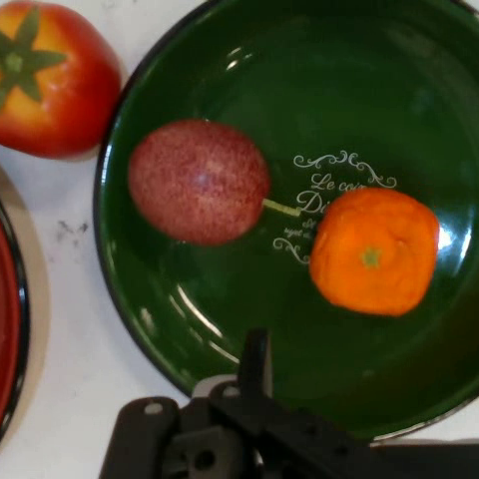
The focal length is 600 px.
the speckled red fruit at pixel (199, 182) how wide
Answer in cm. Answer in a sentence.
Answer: To fit around the speckled red fruit at pixel (199, 182), the fingers should spread 6.4 centimeters.
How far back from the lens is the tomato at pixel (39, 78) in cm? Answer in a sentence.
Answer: From the lens, the tomato at pixel (39, 78) is about 27.4 centimeters away.
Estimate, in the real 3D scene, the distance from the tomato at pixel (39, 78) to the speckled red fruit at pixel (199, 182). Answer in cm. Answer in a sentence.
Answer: The distance of the tomato at pixel (39, 78) from the speckled red fruit at pixel (199, 182) is about 8.7 centimeters.
